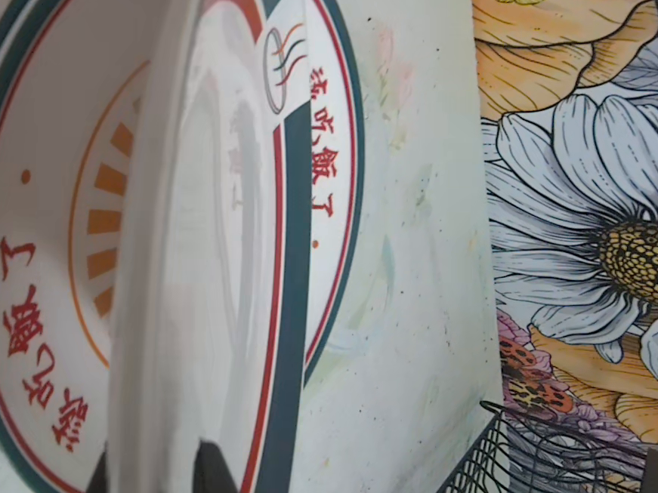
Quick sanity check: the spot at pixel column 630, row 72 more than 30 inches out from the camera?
no

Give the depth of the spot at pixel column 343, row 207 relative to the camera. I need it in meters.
0.245

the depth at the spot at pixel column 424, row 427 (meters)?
0.531

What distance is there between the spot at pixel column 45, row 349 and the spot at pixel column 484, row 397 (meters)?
0.663

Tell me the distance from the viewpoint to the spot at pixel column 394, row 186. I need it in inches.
14.6

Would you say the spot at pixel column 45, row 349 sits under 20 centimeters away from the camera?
yes

